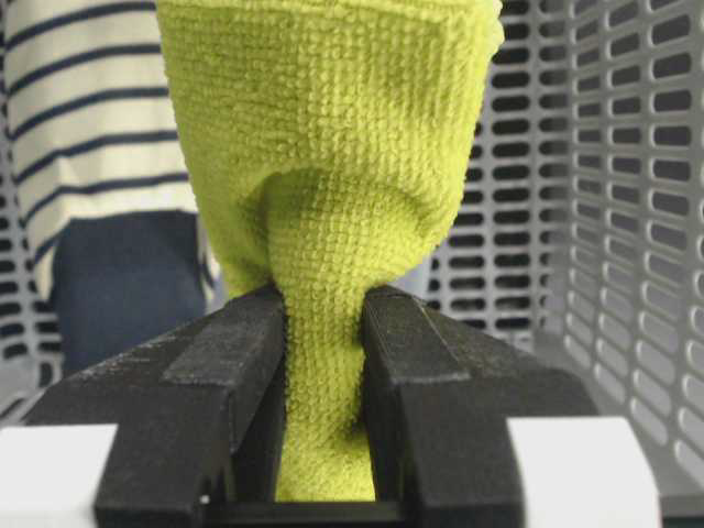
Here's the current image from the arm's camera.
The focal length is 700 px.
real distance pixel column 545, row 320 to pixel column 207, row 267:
8.6 inches.
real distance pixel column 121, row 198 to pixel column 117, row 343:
3.1 inches.
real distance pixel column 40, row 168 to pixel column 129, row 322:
3.4 inches.
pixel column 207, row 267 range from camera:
14.3 inches.
